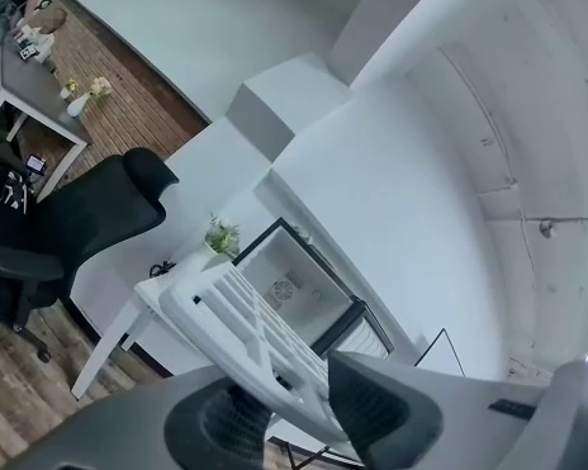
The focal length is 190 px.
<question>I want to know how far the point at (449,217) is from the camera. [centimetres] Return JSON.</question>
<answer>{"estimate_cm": 138.5}</answer>
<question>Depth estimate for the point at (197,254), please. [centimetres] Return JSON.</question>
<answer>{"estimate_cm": 59.3}</answer>
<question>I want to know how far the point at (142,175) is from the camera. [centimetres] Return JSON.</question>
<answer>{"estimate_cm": 71.2}</answer>
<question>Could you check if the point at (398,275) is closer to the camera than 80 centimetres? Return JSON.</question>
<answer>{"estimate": false}</answer>
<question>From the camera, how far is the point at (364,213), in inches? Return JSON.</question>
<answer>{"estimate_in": 45.9}</answer>
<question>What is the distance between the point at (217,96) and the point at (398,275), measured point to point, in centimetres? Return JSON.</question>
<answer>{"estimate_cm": 162.5}</answer>
